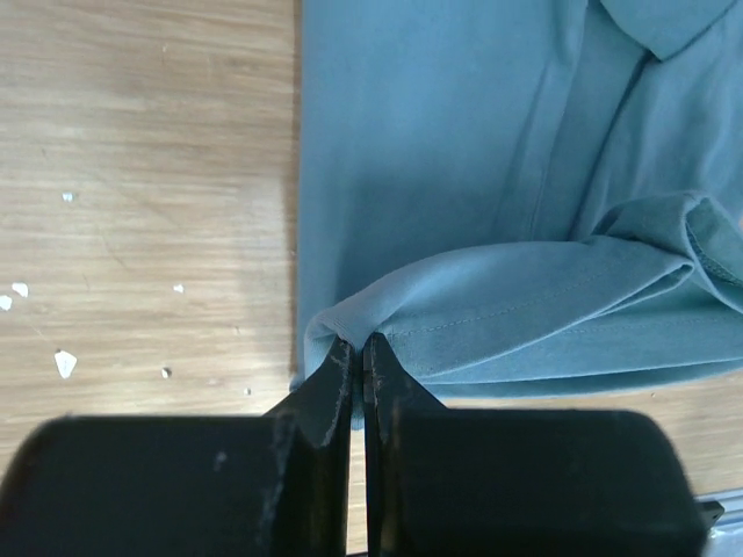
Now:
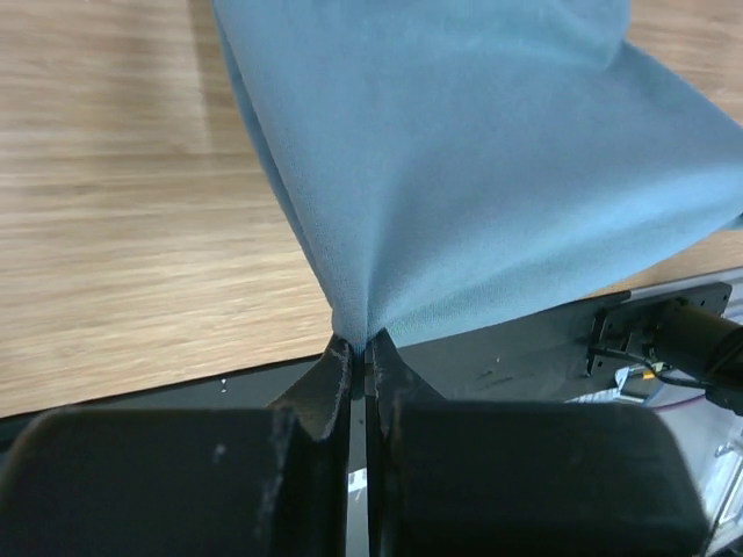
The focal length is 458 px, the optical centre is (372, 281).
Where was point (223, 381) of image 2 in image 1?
out of view
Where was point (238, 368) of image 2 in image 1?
out of view
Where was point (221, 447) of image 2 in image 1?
on the gripper
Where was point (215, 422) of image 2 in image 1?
on the gripper
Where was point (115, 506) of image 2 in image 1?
on the gripper
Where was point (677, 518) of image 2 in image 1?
on the gripper
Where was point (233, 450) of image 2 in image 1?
on the gripper
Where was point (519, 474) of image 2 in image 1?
on the gripper
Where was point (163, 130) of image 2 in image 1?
hidden
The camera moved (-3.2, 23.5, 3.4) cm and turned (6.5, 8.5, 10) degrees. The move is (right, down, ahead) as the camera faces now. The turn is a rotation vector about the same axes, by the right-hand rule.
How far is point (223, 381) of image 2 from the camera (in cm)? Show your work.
Same point in image 1: out of view, so can't triangulate
Depth by eye ≈ 27.4 cm
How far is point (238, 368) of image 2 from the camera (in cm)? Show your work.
Same point in image 1: out of view, so can't triangulate
Depth by eye ≈ 27.7 cm
